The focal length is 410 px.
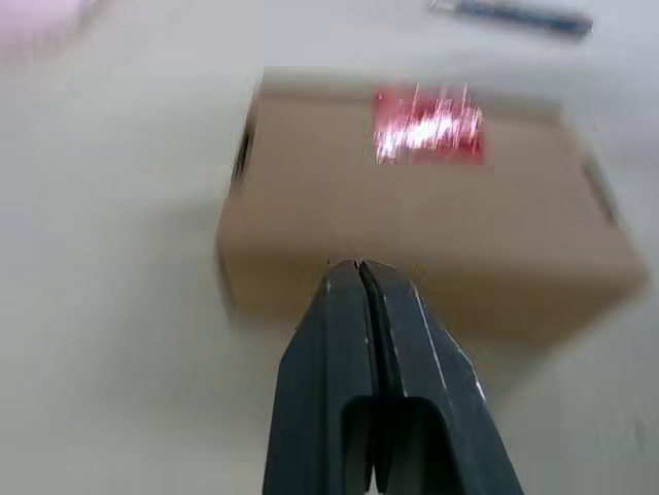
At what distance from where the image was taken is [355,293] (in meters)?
0.071

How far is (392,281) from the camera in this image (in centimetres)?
7.3

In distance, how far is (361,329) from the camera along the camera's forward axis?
0.064 meters

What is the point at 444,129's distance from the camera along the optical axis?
16.8cm

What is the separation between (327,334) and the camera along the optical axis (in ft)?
0.207

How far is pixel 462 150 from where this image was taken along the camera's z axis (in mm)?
162

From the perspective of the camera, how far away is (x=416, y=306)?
0.224ft

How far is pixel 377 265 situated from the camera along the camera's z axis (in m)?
0.080
